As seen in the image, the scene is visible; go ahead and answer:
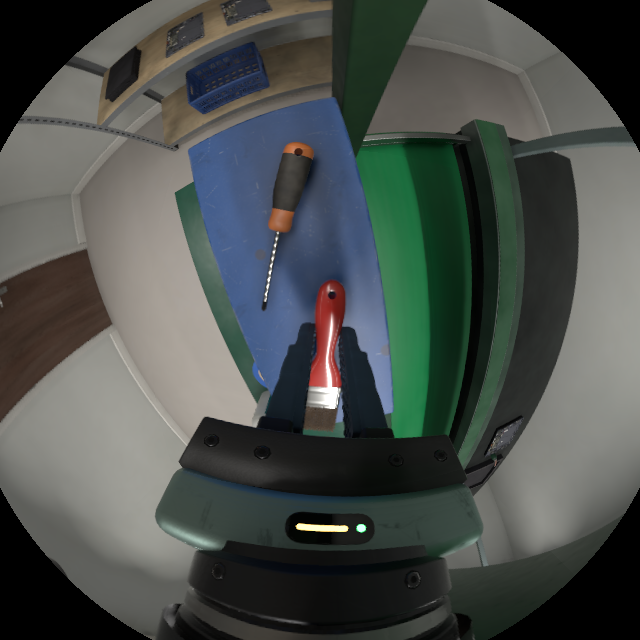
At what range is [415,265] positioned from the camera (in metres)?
0.41

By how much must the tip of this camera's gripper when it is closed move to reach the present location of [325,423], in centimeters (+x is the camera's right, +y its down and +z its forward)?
(0.0, 9.2, 3.3)

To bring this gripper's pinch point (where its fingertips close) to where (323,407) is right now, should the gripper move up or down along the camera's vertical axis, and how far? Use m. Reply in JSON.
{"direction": "down", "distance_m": 0.069}

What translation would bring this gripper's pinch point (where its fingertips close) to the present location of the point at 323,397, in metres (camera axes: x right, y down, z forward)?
(-0.003, 0.057, 0.017)

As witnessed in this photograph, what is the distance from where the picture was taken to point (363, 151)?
323 millimetres

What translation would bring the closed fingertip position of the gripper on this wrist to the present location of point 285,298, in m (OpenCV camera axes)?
(-0.036, -0.030, 0.021)

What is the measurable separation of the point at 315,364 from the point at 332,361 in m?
0.01

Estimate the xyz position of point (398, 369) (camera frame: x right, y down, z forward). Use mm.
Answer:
(200, 126, 521)

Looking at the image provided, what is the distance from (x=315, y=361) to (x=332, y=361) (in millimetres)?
14

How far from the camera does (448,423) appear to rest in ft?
2.03

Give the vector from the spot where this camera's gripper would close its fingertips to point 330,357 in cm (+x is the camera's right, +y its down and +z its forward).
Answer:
(0.3, 1.8, 0.1)

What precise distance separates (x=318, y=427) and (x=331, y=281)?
149mm

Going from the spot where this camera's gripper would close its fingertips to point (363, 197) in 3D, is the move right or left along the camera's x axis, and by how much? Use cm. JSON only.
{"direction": "right", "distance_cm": 2.9}

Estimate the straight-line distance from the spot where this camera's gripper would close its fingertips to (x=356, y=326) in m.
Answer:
0.04

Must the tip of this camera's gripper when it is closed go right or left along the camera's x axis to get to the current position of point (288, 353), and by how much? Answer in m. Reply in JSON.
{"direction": "left", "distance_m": 0.023}

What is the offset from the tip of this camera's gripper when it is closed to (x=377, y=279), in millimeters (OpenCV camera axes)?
(43, -45, 10)

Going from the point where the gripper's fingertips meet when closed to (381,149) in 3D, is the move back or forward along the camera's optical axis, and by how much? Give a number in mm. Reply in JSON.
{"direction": "forward", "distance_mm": 150}

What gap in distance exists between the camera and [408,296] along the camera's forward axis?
44.1 centimetres

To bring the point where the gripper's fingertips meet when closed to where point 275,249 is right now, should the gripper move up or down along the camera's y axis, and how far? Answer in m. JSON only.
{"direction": "up", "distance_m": 0.066}

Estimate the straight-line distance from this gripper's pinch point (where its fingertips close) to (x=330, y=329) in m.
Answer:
0.01
